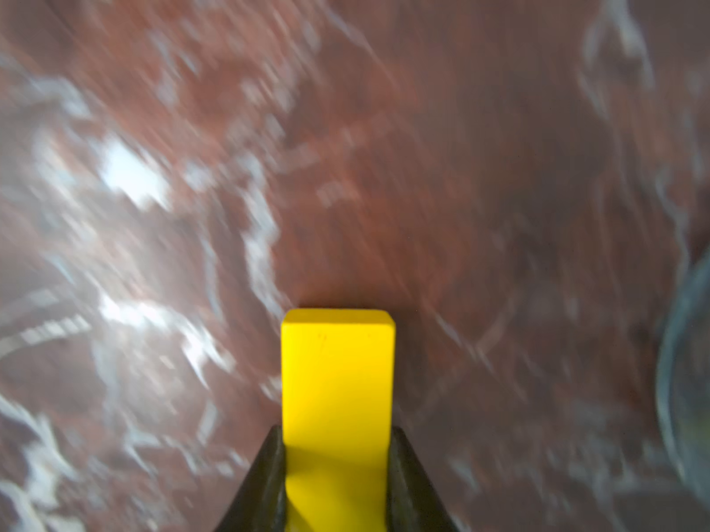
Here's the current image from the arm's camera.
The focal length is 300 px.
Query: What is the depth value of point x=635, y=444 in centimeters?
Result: 11.6
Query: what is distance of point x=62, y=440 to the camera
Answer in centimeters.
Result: 9.0
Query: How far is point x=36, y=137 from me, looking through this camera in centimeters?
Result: 7.8
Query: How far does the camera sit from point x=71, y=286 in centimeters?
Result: 8.4
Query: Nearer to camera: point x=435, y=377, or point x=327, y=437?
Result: point x=327, y=437
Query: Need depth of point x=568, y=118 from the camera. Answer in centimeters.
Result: 9.7
